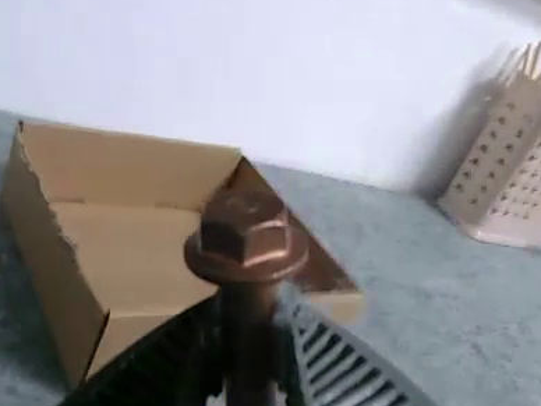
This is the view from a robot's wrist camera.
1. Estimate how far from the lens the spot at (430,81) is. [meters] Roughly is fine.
0.58 meters.
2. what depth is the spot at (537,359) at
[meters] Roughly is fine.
0.47 meters.
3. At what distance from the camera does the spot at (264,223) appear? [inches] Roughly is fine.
4 inches.
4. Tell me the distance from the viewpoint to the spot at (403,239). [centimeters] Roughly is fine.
56 centimeters.
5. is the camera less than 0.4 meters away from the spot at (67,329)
Yep.
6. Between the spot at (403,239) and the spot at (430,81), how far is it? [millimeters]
146 millimeters.
